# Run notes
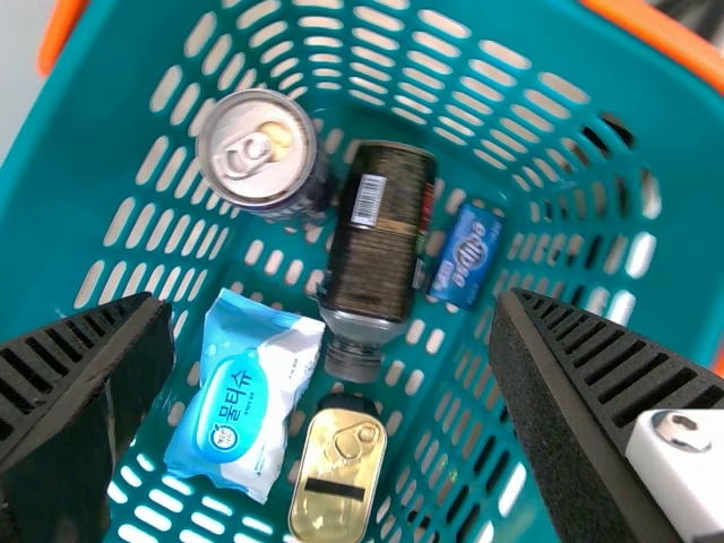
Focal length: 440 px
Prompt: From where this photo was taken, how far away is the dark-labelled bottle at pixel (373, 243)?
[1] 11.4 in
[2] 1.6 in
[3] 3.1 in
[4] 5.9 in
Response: 1

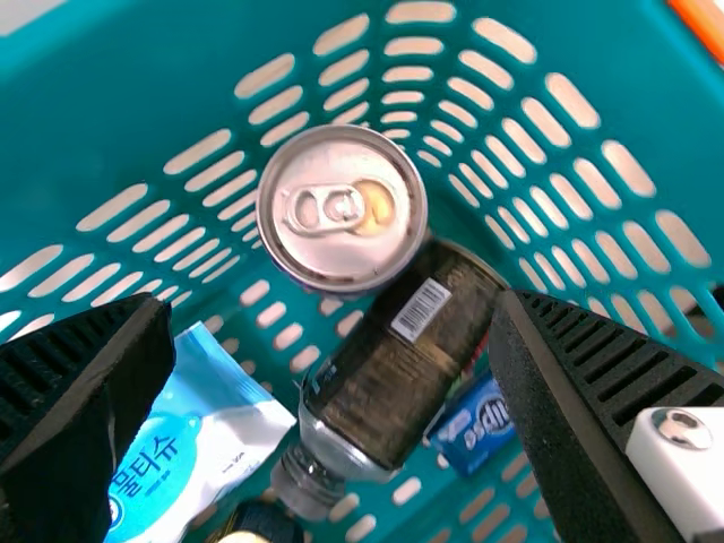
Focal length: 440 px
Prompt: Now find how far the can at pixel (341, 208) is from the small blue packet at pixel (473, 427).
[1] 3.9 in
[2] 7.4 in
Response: 2

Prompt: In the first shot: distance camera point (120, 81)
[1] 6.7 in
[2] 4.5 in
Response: 1

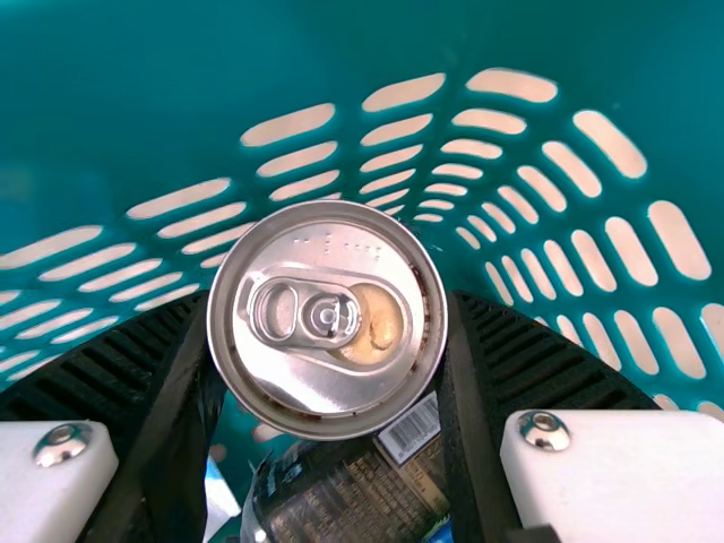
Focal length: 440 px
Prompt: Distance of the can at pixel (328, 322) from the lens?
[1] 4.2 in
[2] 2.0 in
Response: 1

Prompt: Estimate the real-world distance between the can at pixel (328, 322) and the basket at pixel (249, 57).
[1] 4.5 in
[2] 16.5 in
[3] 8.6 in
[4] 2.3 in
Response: 4

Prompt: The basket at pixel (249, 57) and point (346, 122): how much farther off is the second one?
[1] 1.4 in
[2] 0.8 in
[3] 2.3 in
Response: 1

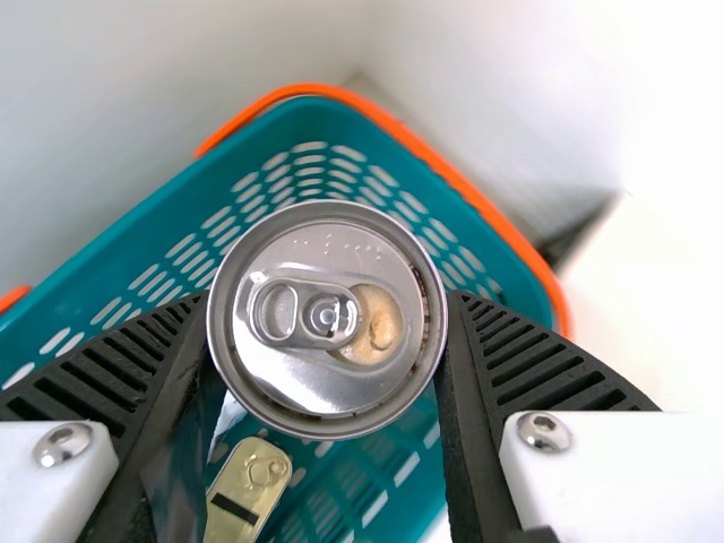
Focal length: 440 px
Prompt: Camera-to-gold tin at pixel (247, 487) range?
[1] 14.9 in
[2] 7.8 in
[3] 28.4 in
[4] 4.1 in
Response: 1

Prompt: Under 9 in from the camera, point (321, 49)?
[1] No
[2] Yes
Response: 1

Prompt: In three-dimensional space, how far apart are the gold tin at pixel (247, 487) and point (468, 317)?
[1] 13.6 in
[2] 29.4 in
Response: 1

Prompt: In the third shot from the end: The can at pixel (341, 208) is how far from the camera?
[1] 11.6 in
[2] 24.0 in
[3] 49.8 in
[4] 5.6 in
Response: 4

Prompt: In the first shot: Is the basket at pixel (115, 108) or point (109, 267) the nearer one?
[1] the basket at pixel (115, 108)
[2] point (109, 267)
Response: 1

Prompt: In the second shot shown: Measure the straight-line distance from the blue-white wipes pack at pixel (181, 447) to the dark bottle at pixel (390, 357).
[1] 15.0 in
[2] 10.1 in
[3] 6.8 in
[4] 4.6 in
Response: 4

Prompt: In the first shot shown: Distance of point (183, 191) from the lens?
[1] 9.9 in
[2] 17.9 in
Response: 1

